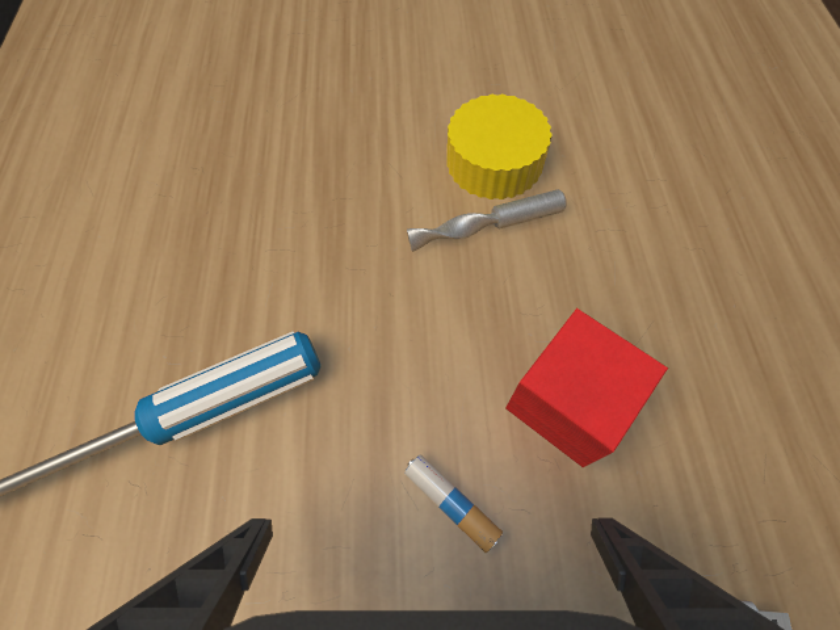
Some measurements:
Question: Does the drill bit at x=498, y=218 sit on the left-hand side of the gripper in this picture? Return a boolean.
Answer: false

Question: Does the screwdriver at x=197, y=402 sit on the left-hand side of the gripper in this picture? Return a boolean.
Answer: true

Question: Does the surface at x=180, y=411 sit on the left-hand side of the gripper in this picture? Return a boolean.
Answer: true

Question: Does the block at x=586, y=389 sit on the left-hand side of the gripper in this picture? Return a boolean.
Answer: false

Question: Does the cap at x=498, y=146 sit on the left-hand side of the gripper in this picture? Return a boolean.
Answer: false

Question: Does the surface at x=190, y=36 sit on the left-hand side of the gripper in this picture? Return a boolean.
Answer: true

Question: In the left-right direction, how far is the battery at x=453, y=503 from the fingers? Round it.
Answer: 1cm to the right

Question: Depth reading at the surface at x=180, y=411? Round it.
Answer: 20cm

